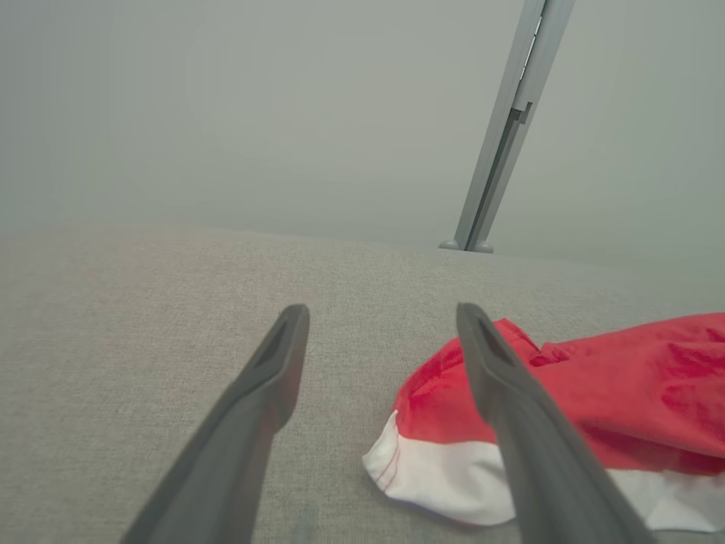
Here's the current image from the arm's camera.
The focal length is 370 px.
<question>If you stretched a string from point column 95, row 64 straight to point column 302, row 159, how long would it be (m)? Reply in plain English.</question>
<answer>It comes to 0.311 m.</answer>
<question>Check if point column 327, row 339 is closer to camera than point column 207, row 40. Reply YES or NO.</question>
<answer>YES.</answer>
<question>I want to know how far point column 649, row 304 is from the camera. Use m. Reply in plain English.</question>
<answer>It's roughly 0.335 m from the lens.</answer>
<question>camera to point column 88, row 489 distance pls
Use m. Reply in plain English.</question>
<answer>It's about 0.147 m away.</answer>
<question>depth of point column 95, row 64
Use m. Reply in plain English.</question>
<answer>0.546 m.</answer>
